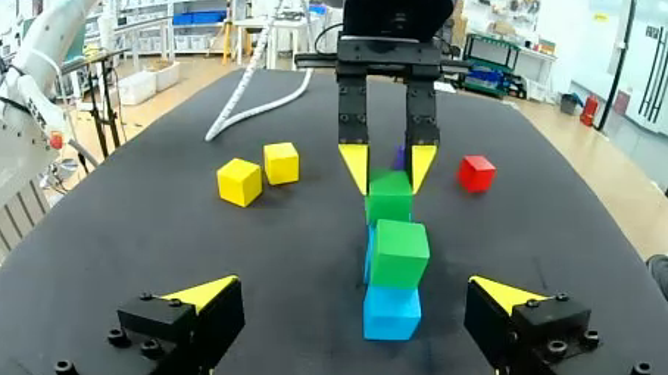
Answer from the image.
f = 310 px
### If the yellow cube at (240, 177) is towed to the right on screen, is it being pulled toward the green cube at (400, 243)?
Yes.

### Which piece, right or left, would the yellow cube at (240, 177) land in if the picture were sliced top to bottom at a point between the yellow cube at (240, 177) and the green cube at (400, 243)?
Left.

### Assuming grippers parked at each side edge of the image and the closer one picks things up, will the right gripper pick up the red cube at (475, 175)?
Yes.

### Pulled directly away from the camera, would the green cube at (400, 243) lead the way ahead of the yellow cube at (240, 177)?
No.

